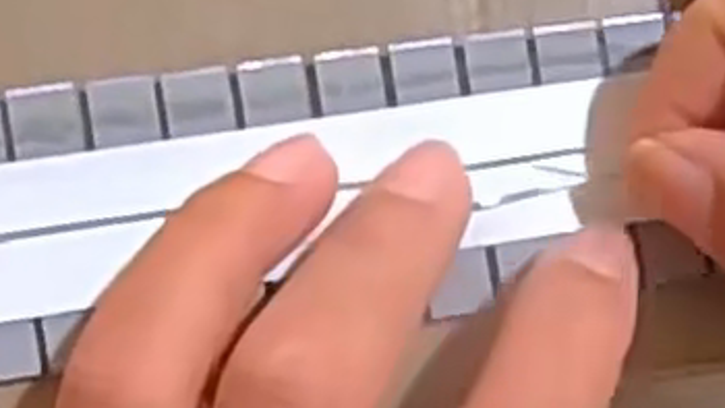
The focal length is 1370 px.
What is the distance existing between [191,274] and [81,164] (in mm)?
33

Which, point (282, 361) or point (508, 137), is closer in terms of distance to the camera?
point (282, 361)

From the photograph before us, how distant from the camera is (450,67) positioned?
0.202 metres

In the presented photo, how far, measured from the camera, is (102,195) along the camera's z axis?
0.641 feet

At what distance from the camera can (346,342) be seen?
16.1cm

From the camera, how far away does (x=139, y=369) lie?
164mm

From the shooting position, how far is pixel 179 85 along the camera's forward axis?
0.199m

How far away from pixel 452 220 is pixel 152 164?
44mm

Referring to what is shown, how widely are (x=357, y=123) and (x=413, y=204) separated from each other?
0.063ft

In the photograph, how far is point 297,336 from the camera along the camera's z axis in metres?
0.159

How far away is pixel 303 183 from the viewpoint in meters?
0.189

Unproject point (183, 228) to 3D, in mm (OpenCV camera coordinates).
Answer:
(-23, 3, 177)

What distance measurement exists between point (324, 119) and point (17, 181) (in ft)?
0.142

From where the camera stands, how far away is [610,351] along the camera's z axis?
17.7 cm

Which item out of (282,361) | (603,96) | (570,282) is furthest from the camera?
(603,96)

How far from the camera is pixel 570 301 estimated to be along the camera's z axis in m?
0.179

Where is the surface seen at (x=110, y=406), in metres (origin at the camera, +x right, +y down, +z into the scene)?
(-0.030, 0.024, 0.162)

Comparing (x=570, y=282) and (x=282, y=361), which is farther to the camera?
(x=570, y=282)

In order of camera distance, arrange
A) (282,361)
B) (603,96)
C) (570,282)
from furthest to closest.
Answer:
(603,96), (570,282), (282,361)

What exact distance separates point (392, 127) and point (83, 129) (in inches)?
1.72

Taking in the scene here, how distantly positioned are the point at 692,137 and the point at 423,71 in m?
0.041

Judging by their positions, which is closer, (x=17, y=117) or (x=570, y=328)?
(x=570, y=328)

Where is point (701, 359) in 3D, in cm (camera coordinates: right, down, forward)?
(5.2, 2.4, 20.6)
